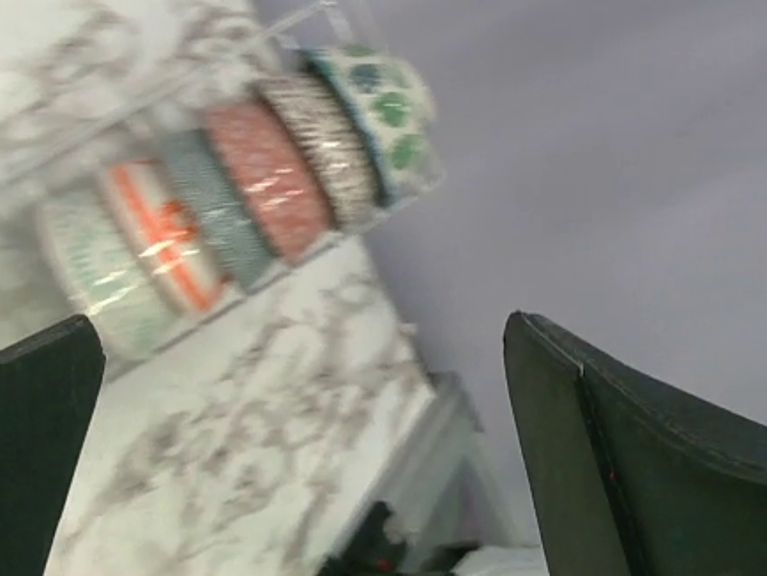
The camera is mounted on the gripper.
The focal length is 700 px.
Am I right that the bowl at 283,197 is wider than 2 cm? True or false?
true
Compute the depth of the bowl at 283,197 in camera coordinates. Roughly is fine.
40 cm
